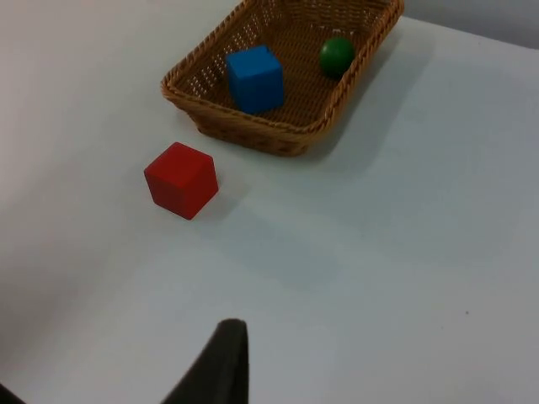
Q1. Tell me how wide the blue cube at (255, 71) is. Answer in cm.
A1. 6.1 cm

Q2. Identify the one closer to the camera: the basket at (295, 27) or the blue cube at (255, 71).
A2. the blue cube

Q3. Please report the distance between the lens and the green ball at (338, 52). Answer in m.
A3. 0.596 m

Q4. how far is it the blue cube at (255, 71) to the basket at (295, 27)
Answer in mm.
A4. 193 mm

